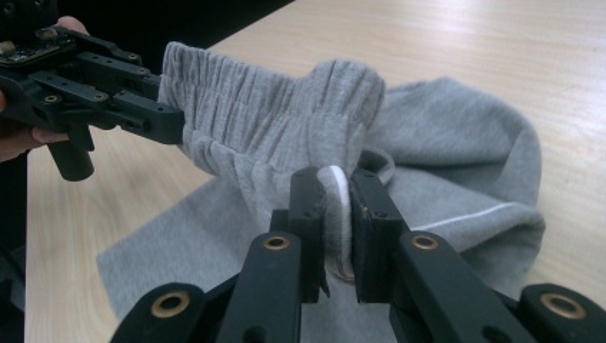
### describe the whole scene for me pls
Two black grippers are holding a grey garment with a gathered elastic band, one from the left and one from the near side. The rest of the garment lies bunched up on a light wood-grain table. Part of a person's hand shows behind the left gripper.

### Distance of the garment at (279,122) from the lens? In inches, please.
6.2 in from the camera.

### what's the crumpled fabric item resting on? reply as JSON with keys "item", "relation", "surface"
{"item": "fabric item", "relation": "on", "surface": "light wood-grain table"}

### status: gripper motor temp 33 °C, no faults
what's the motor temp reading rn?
The gripper motor temp is 33 °C.

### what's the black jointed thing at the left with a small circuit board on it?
a second gripper

